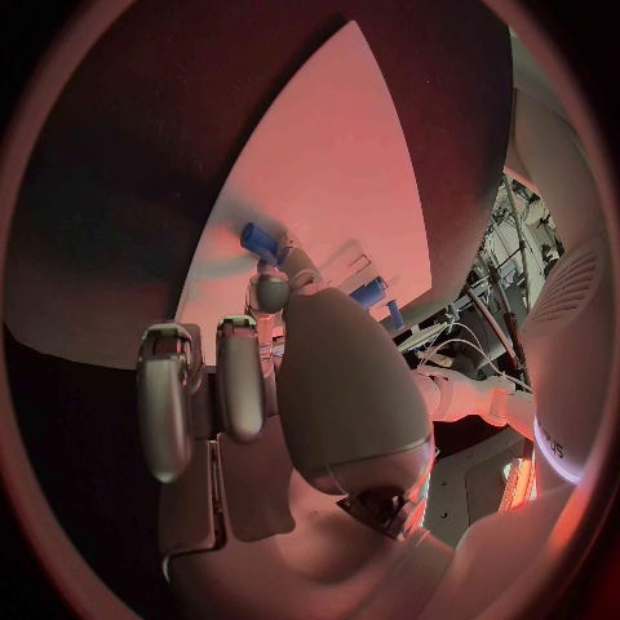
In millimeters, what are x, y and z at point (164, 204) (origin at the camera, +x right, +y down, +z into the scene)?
(-84, -50, 77)

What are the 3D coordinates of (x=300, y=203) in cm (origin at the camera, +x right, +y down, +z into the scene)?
(-0.3, -5.6, 10.6)

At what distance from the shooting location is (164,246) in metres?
0.097

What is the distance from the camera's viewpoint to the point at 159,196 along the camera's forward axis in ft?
0.237

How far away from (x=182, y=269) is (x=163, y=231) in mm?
33

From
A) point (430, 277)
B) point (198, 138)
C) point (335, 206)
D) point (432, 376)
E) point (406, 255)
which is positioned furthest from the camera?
point (432, 376)

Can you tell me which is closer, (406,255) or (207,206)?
(207,206)

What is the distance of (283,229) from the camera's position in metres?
0.119

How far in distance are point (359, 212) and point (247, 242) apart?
8.7 cm

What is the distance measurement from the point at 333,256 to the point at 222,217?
3.95 inches

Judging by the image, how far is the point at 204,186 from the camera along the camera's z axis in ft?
0.264

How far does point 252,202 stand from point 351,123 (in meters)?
0.068

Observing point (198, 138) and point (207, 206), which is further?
point (207, 206)

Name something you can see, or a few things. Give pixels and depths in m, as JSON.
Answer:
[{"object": "board", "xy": [350, 155], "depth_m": 0.088}]

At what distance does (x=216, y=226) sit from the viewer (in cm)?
10.0

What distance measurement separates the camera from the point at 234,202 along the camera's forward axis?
0.091 m

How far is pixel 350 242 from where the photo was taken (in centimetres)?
14.9

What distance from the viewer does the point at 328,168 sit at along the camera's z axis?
92 millimetres
